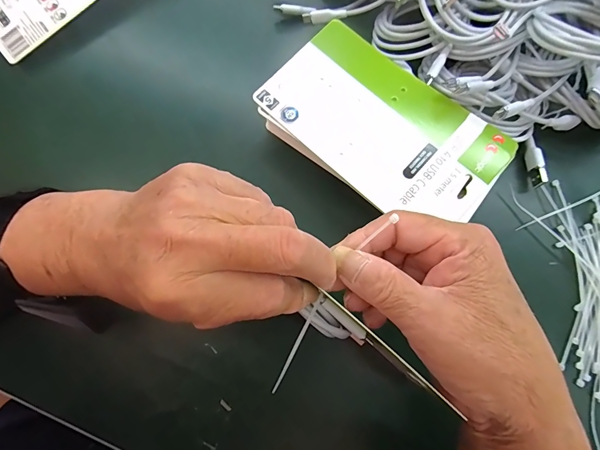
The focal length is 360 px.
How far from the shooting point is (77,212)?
20.1 cm

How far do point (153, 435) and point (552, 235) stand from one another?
34.9cm

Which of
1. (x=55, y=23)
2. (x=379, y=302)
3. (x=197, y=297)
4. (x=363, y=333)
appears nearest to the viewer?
(x=197, y=297)

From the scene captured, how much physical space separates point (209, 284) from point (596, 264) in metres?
0.299

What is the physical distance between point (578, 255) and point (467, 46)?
187 millimetres

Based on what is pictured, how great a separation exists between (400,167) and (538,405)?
6.60 inches

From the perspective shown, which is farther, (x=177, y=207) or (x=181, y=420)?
(x=181, y=420)

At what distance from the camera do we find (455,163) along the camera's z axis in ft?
0.875

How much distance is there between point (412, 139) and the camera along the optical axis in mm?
273

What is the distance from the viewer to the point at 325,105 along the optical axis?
0.279m

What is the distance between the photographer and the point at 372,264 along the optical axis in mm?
191

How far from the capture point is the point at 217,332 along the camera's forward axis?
0.284 metres

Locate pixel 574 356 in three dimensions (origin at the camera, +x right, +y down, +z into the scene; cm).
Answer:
(20.6, 9.9, 26.7)

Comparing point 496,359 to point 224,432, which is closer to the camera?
point 496,359

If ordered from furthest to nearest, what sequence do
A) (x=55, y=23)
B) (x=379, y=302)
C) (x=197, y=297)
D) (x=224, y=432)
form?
(x=55, y=23) → (x=224, y=432) → (x=379, y=302) → (x=197, y=297)

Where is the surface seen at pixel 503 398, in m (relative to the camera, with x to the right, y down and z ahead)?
(0.093, 0.079, 0.162)

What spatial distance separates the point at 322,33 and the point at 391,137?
10.8 centimetres

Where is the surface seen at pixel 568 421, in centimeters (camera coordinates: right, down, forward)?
(12.2, 9.0, 16.2)

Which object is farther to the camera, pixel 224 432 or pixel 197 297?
pixel 224 432

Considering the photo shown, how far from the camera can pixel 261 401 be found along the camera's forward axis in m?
0.277

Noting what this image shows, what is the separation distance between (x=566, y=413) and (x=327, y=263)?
0.417 feet

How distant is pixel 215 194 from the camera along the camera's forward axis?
0.172m

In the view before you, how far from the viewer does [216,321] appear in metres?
0.158
